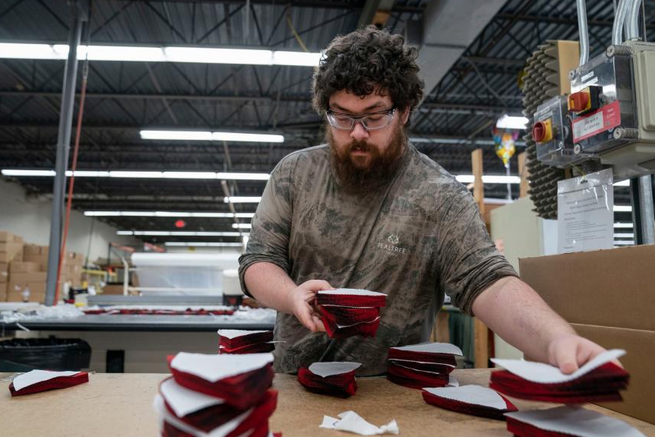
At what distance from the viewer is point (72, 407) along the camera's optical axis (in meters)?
0.93

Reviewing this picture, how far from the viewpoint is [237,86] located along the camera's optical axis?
8090 mm

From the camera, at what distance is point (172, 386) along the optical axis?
0.57 metres

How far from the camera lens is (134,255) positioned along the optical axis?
136 inches

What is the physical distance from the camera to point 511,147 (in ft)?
19.6

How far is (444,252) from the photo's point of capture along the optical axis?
4.11 ft

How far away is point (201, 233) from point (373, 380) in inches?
756

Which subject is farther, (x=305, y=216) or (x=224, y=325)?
(x=224, y=325)

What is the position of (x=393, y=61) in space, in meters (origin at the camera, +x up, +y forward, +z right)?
(0.43, 1.31, 0.18)

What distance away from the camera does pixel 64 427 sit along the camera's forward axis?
815 mm

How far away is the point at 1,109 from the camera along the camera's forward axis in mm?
8895

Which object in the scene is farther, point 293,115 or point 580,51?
point 293,115

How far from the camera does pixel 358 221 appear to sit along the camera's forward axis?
53.1 inches

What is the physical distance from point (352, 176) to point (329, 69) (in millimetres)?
305

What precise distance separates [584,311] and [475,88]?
8.24 metres

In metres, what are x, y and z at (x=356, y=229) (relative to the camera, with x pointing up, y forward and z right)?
(-0.03, 1.34, 0.08)

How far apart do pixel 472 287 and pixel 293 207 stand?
562 millimetres

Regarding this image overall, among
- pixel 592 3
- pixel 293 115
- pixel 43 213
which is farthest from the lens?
pixel 43 213

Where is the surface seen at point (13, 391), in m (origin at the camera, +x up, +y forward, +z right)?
(-0.38, 1.01, -0.69)

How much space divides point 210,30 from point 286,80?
1905mm

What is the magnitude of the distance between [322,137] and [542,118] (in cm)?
771

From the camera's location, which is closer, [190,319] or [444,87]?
[190,319]

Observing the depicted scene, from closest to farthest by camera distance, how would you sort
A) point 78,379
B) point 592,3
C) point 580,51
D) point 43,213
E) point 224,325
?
1. point 78,379
2. point 580,51
3. point 224,325
4. point 592,3
5. point 43,213
